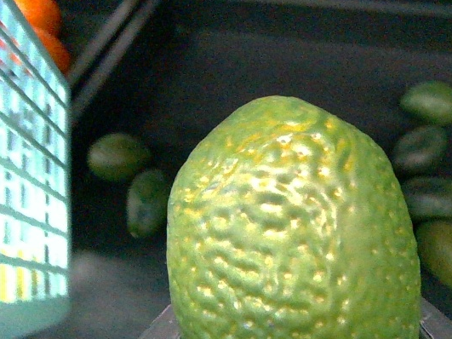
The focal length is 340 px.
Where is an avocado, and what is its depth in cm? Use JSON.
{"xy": [294, 255], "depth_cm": 6.0}
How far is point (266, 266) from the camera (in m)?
0.06
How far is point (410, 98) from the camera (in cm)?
47.9
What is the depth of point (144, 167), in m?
0.47
